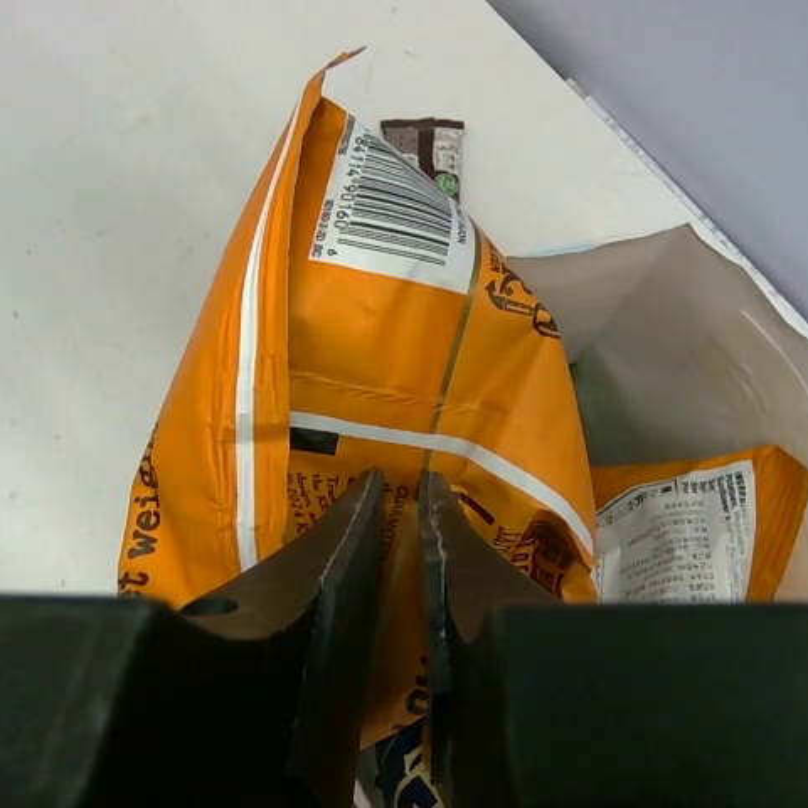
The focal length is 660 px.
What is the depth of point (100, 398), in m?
0.439
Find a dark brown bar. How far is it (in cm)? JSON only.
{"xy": [425, 145], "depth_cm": 48.0}
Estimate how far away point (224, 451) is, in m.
0.130
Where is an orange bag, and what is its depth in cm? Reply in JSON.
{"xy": [381, 337], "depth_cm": 14.0}
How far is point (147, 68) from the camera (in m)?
0.509
